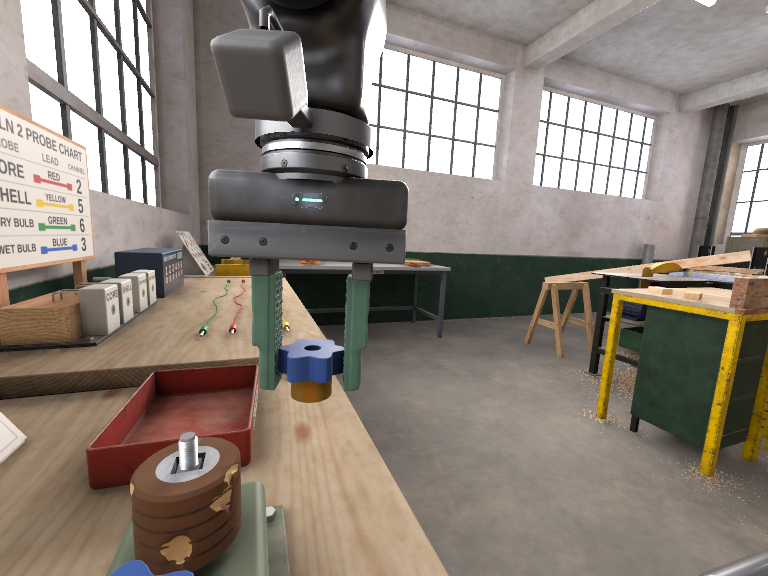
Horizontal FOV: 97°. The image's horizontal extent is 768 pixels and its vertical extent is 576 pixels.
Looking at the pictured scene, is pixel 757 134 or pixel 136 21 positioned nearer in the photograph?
pixel 136 21

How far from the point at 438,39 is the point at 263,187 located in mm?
4916

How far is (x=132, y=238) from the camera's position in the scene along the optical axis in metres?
1.538

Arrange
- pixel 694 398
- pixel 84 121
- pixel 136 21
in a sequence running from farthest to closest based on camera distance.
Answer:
pixel 136 21 > pixel 694 398 > pixel 84 121

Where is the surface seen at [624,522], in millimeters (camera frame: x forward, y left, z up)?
(1348, -963, -939)

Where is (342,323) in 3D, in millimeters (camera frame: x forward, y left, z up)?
(4170, 514, -440)

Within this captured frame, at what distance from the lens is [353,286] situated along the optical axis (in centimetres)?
20.8

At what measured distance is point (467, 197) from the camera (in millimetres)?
4530

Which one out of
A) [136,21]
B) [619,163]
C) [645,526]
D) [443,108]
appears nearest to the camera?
[645,526]

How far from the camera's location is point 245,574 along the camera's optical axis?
0.644 ft

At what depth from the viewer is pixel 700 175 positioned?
20.369ft

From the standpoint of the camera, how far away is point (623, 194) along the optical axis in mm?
5897

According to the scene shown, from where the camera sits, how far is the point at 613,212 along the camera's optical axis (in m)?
5.553

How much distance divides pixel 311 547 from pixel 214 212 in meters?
0.279

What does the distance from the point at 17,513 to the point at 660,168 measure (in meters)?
7.869

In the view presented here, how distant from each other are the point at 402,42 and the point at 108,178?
3.611 m

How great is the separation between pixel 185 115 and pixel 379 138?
2.185 metres

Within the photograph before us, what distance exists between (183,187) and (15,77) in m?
2.252

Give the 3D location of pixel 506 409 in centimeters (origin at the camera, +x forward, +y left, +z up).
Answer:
(222.6, -81.0, -80.3)

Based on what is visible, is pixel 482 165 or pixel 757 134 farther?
pixel 757 134

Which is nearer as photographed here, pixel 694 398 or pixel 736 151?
pixel 694 398

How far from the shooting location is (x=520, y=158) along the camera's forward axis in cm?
473.8

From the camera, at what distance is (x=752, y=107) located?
19.137ft
